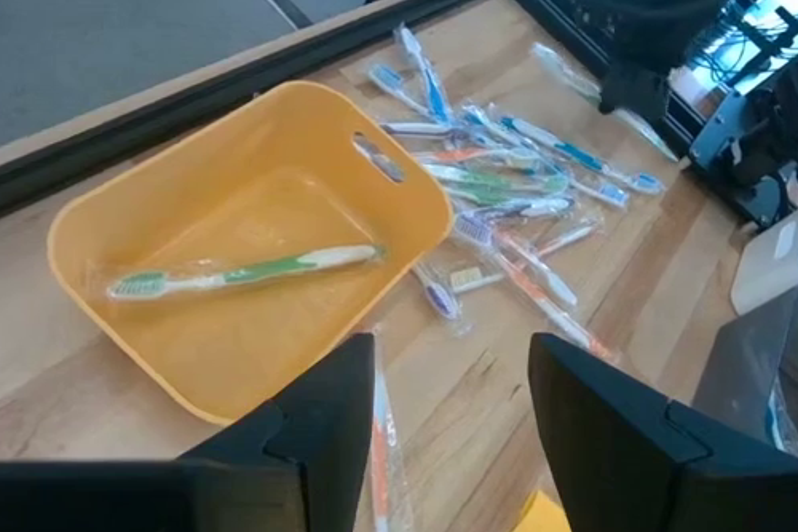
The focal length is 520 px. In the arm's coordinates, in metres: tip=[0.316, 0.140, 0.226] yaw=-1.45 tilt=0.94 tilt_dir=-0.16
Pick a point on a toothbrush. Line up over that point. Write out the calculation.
Toothbrush: at (146, 285)
Where the gripper would land: (288, 487)
Gap right in the picture ≈ -0.098 m
Gap up in the picture ≈ 0.099 m
Picture right, in the arm's axes = (cos(yaw), sin(yaw)) = (cos(-1.45), sin(-1.45)) = (0.121, -0.993)
Picture up, in the arm's axes = (-sin(yaw), cos(yaw)) = (0.993, 0.121)
Move = gap right · picture right + gap up · picture up = -0.098 · (0.121, -0.993) + 0.099 · (0.993, 0.121) = (0.086, 0.109) m
Goal = tip + move = (0.316, 0.140) + (0.086, 0.109) = (0.402, 0.249) m
Distance to move = √(0.086² + 0.109²) = 0.139 m
Lined up to begin with (within 0.02 m)? 0.139 ≥ 0.02, so no
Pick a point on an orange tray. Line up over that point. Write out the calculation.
Orange tray: at (267, 190)
Where the gripper would land: (288, 487)
Gap right in the picture ≈ -0.041 m
Gap up in the picture ≈ 0.200 m
Picture right, in the arm's axes = (cos(yaw), sin(yaw)) = (cos(-1.45), sin(-1.45)) = (0.121, -0.993)
Picture up, in the arm's axes = (-sin(yaw), cos(yaw)) = (0.993, 0.121)
Move = gap right · picture right + gap up · picture up = -0.041 · (0.121, -0.993) + 0.200 · (0.993, 0.121) = (0.194, 0.065) m
Goal = tip + move = (0.316, 0.140) + (0.194, 0.065) = (0.510, 0.205) m
Distance to move = √(0.194² + 0.065²) = 0.205 m
Lined up to begin with (within 0.02 m)? 0.205 ≥ 0.02, so no
